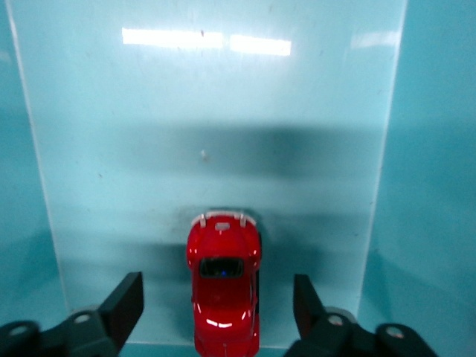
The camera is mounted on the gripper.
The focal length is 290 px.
### From fingertips to the toy at (224,245), what's the distance, in mm? Number only.
22

